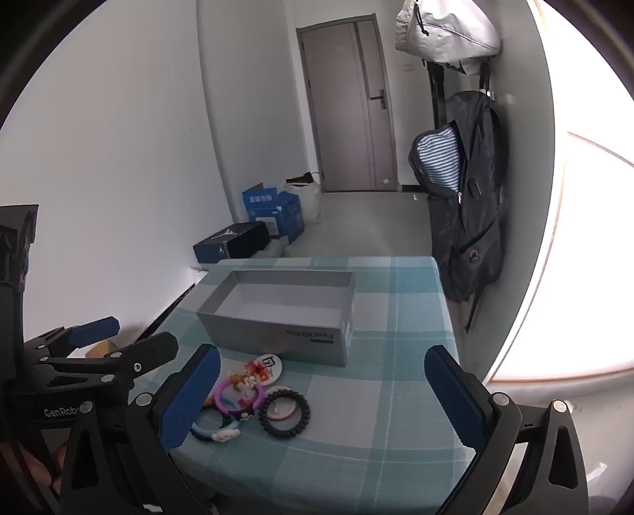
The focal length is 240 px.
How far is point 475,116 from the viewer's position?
343mm

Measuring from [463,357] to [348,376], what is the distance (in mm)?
612

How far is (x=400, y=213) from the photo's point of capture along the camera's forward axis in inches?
71.46

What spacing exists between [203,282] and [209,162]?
1.061 m

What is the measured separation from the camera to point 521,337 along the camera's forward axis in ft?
1.179

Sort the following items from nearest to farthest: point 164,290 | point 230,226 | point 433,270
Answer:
1. point 433,270
2. point 164,290
3. point 230,226

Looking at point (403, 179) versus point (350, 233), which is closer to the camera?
point (350, 233)

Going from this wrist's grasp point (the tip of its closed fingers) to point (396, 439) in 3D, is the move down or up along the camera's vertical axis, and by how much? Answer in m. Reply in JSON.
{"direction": "down", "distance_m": 0.110}

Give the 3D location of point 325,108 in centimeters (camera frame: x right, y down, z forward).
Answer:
(1.6, -173.4, 211.8)

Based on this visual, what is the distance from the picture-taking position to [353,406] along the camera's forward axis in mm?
213

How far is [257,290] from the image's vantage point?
1.165 feet

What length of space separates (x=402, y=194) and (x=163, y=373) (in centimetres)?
241.9

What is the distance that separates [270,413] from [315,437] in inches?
2.09

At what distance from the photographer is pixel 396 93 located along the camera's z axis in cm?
179.0

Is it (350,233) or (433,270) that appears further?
(350,233)

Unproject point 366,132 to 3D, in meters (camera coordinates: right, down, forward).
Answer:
(0.431, -1.439, 2.137)

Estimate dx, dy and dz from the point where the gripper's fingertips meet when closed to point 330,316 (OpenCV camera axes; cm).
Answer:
(0.8, 1.9, 19.4)

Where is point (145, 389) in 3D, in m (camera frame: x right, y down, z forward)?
(-0.241, 0.155, 0.238)

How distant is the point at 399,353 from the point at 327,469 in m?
0.148

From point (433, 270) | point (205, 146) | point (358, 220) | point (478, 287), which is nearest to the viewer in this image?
point (433, 270)

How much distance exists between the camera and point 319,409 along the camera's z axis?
0.710 feet

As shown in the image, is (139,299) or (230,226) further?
(230,226)

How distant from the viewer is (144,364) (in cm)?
10.4

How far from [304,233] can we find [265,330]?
1.475m

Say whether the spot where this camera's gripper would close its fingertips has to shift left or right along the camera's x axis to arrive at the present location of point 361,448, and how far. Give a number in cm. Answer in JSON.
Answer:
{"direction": "right", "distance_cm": 3.2}

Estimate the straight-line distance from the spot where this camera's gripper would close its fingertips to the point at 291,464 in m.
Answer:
0.140

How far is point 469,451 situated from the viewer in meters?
0.142
